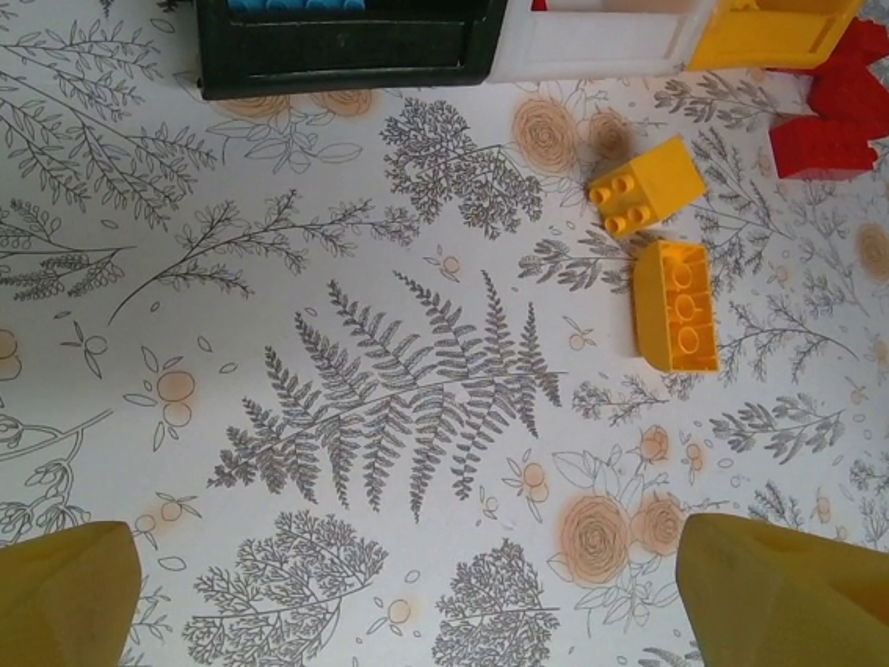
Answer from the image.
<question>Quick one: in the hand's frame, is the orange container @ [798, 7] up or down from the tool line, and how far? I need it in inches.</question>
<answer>up by 3.3 inches</answer>
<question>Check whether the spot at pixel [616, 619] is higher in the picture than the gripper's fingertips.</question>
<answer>no</answer>
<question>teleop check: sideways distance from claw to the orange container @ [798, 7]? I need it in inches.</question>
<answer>right by 9.3 inches</answer>
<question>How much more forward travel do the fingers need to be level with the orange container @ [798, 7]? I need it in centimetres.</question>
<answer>around 33.4 centimetres</answer>
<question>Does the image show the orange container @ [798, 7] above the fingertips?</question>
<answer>yes</answer>
